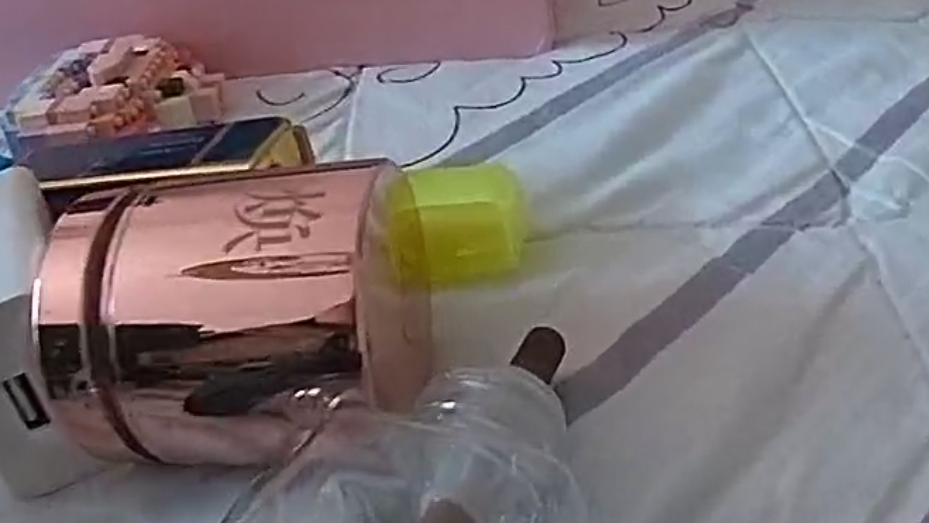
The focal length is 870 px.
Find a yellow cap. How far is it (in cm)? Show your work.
Location: (467, 206)
Edge pixels: (462, 166), (481, 279)
Size in pixels = sqrt((481 - 462)**2 + (279 - 166)**2) = 115 px
Actual size ~ 2.2 cm
Distance = focal length * actual size / size in pixels = 870 * 2.2 / 115 = 16.6 cm
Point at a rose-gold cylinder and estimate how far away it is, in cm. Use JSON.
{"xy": [202, 320], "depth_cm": 11.2}
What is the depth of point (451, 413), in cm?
12.0
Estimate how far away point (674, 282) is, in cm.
15.7
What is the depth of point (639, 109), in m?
0.203
